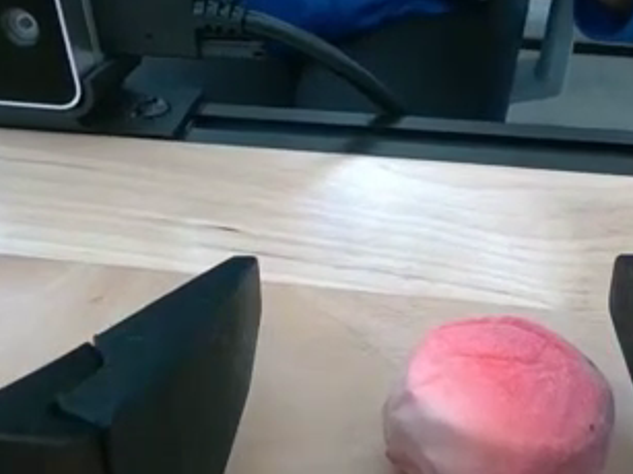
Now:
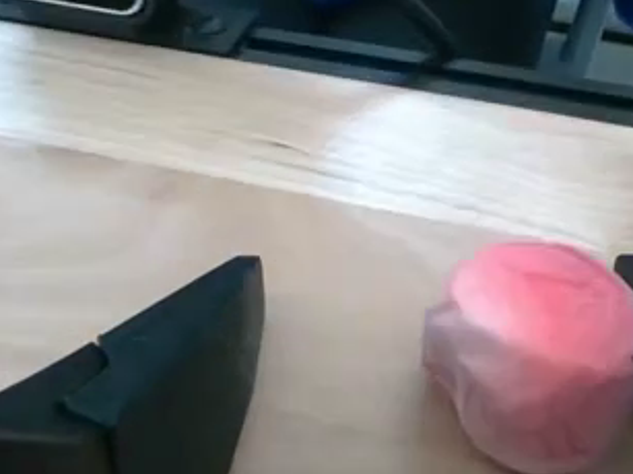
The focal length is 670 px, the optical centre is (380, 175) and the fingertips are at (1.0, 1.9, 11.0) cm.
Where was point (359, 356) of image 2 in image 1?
[323, 452]
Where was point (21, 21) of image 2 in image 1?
out of view
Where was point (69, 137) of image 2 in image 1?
[13, 242]
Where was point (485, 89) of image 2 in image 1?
[433, 146]
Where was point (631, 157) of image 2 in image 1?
[581, 204]
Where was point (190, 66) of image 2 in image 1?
[135, 153]
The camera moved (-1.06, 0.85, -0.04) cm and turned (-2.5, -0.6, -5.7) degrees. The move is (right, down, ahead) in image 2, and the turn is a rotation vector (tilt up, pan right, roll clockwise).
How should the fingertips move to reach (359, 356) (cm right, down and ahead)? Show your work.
Same point in image 1: (323, 452)
Lens distortion: small
Corrected for the turn = (323, 452) rotated by (2.5, 0.6, 5.7) degrees = (306, 412)
Shift in y = 412 - 356 = 56 px
Pixels from centre = 412 - 175 = 237 px
Depth = (focal length * move down - pixels from centre * move ahead) / shift = (670 * 0.85 - 237 * (-0.04)) / 56 = (569.5 - (-9.48)) / 56 = 578.98 / 56 = 10.3 cm
Right of the camera = (x - centre x) * depth / focal length = (359 - 380) * 10.3 / 670 = -0.3 cm
Down from the camera = (y - centre y) * depth / focal length = (356 - 175) * 10.3 / 670 = 2.8 cm
Offset = (right, down, depth) - fingertips = (-0.3, 2.8, 10.3) - (1.0, 1.9, 11.0) = (-1.3, 0.9, -0.7) cm
Between the fingers? yes
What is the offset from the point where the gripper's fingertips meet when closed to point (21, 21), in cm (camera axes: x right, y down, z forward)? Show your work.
Same point in image 1: out of view, so can't triangulate
Depth by eye ~ 17.9 cm
Right of the camera = (x - centre x) * depth / focal length = (21 - 380) * 17.9 / 670 = -9.6 cm
Down from the camera = (y - centre y) * depth / focal length = (21 - 175) * 17.9 / 670 = -4.1 cm
Offset = (right, down, depth) - fingertips = (-9.6, -4.1, 17.9) - (1.0, 1.9, 11.0) = (-10.6, -6.0, 6.9) cm
Between the fingers? no
